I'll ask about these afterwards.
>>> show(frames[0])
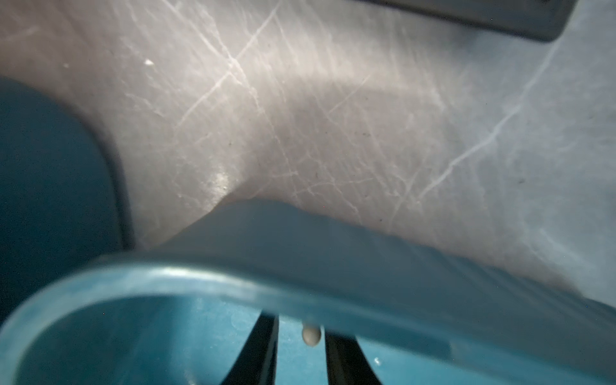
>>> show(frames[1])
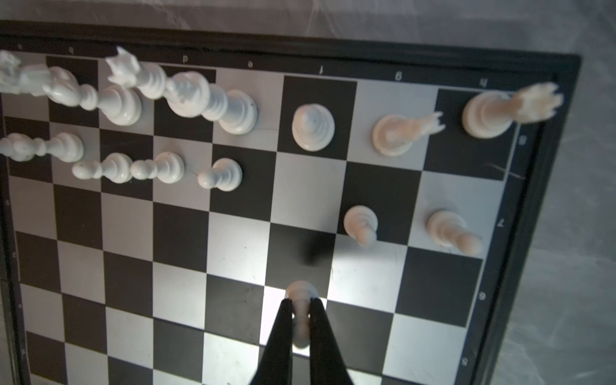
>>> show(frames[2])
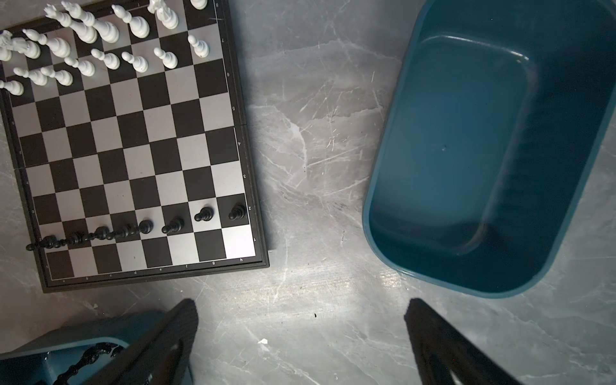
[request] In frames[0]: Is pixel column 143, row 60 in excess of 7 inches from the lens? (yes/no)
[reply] No
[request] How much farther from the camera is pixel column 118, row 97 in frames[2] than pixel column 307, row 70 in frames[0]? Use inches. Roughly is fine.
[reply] 7 inches
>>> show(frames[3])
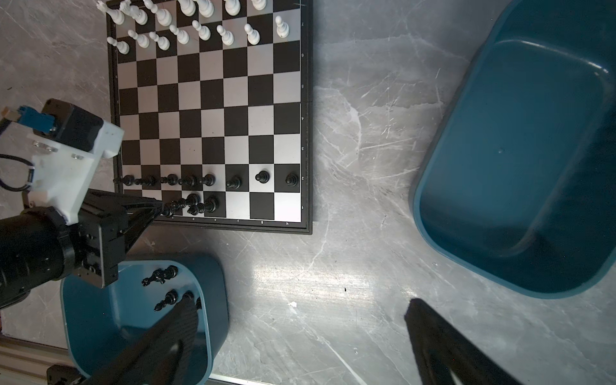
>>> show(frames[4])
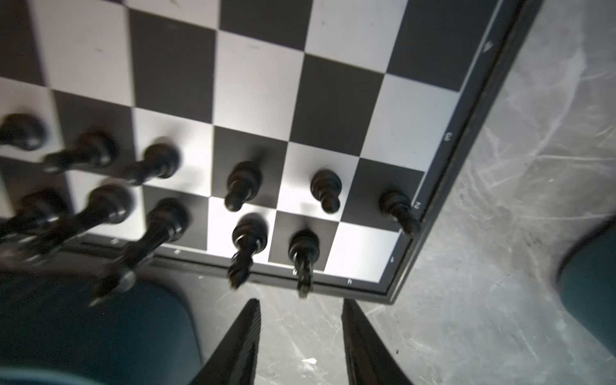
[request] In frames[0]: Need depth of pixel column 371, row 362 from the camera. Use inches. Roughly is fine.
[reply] About 5 inches
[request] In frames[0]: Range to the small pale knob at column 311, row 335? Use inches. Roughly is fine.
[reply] About 4 inches
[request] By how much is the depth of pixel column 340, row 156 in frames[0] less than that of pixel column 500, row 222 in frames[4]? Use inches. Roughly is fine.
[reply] 2 inches
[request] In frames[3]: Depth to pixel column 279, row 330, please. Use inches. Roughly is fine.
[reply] About 13 inches
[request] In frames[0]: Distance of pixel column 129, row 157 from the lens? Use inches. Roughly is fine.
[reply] About 4 inches
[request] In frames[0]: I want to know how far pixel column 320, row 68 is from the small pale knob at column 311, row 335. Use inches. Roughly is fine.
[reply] About 4 inches
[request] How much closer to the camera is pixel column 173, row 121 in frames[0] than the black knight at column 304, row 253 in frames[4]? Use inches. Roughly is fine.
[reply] 1 inch
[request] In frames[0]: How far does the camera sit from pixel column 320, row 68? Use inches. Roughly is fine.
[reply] About 3 inches
